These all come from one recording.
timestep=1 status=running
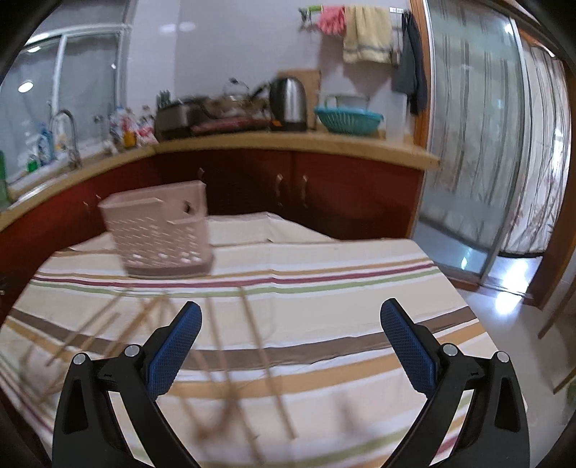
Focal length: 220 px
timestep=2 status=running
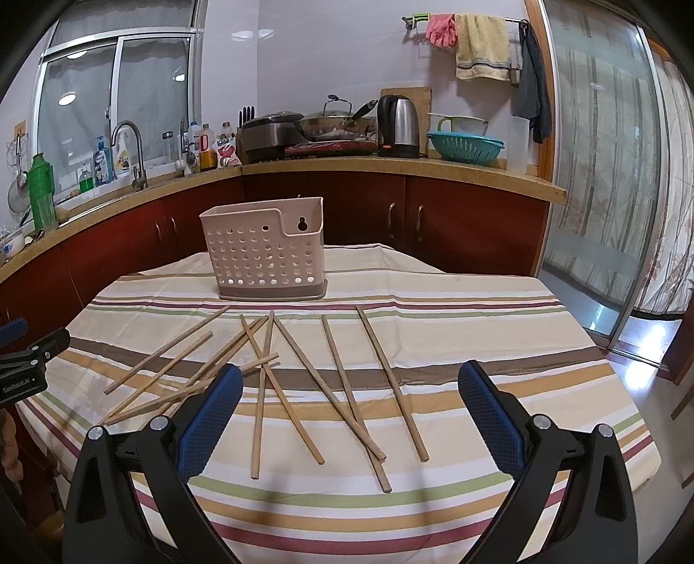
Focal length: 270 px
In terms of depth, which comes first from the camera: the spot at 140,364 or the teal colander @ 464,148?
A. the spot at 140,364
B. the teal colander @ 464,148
A.
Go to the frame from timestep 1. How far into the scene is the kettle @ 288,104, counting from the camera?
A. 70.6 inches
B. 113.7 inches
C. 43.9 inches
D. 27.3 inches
D.
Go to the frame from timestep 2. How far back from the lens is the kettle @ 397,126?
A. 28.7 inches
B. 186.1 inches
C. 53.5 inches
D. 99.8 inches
A.
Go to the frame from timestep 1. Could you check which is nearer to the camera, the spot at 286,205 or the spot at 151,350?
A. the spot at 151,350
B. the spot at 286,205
A.
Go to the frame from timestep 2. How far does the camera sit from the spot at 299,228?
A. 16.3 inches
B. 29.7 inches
A.
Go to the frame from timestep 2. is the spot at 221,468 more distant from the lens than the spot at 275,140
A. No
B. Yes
A.
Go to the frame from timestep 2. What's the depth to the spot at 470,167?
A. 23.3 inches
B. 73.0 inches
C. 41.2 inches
A.
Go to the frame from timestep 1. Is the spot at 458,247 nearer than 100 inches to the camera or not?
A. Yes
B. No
A.
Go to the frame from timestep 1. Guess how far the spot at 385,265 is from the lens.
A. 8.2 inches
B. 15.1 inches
B.
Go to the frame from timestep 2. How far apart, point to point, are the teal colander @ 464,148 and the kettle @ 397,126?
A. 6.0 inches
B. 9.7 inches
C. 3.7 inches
B.
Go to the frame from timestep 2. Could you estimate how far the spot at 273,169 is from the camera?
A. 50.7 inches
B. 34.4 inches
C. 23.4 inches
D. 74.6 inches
B.
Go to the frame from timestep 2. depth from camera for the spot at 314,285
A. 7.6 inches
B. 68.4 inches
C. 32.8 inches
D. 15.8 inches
D.
